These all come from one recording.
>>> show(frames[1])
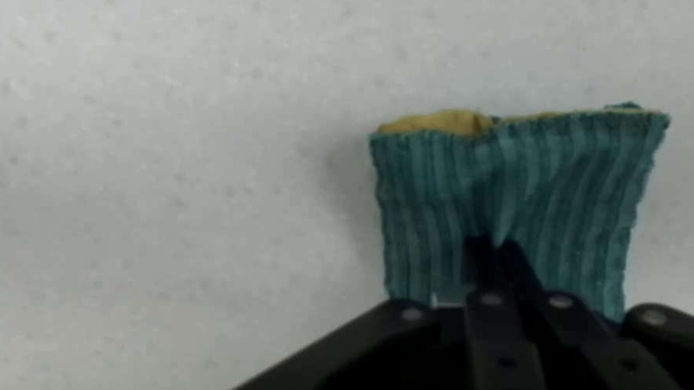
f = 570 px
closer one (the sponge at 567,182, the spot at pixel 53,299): The sponge at 567,182.
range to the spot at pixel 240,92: 18.1 centimetres.
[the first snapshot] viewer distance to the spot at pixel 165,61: 18.2 centimetres.
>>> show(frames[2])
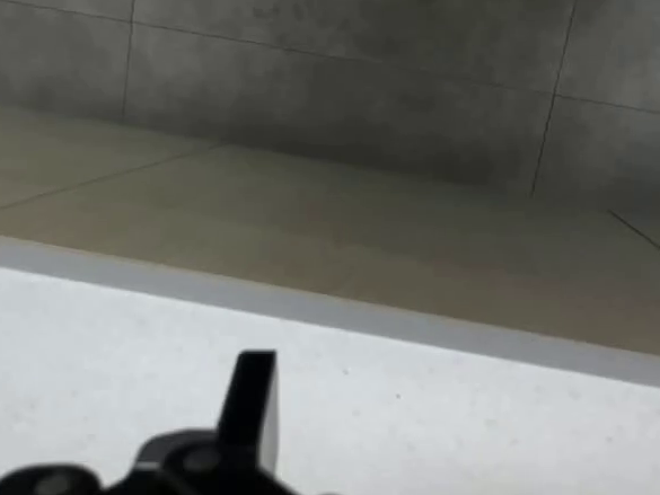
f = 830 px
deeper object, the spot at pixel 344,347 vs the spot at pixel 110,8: The spot at pixel 110,8.
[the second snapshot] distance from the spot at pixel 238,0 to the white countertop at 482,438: 97.7 centimetres.
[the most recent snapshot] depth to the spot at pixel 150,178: 71.0 centimetres.
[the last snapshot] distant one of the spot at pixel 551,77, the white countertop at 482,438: The spot at pixel 551,77.
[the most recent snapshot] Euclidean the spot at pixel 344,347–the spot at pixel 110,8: 101.3 centimetres.
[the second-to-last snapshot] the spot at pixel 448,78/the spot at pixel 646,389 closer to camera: The spot at pixel 646,389.
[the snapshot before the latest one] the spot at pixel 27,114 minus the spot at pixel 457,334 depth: 6.9 centimetres.
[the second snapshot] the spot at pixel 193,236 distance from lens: 49.4 centimetres.
